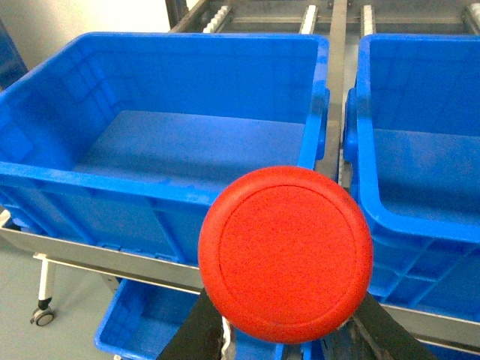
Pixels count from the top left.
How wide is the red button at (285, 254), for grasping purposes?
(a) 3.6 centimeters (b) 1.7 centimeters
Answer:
a
